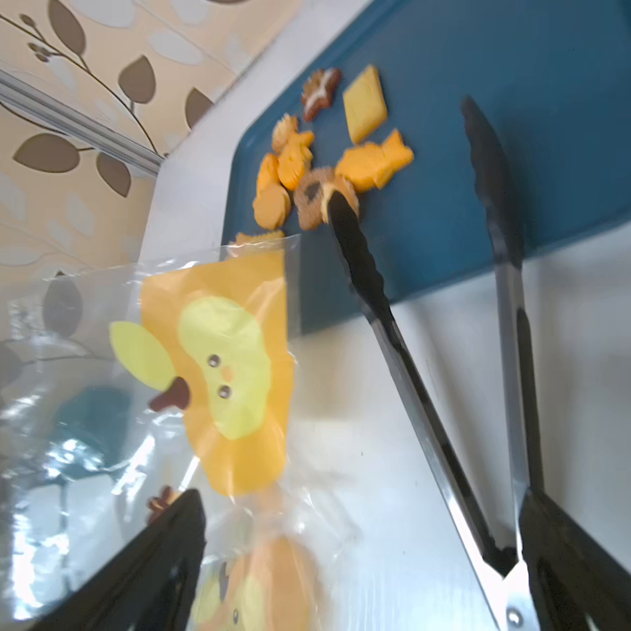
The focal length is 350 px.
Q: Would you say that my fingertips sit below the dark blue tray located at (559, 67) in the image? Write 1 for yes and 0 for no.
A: 1
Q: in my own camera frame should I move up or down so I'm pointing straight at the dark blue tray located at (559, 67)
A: up
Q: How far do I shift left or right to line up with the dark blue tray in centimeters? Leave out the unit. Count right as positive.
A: 10.4
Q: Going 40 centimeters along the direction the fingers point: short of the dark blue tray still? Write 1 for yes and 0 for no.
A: 0
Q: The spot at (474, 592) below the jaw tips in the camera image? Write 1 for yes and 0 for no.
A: 1
